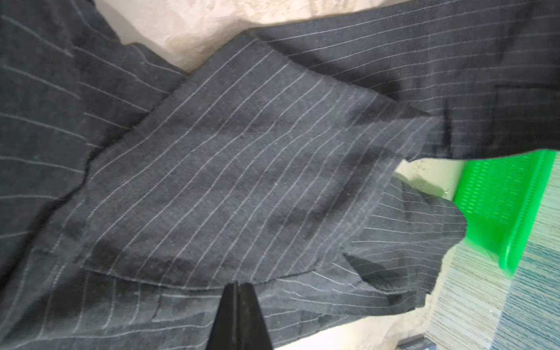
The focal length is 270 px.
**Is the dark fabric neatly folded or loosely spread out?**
The dark fabric is loosely spread out, with wrinkles and overlapping parts.

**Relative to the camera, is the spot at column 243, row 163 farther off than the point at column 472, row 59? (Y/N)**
N.

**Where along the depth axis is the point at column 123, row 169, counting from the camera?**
0.122 meters.

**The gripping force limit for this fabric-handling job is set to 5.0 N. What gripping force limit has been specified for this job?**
5.0 N

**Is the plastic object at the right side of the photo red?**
No, the plastic object at the right side is bright green.

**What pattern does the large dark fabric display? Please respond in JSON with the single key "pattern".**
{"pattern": "thin light stripes"}

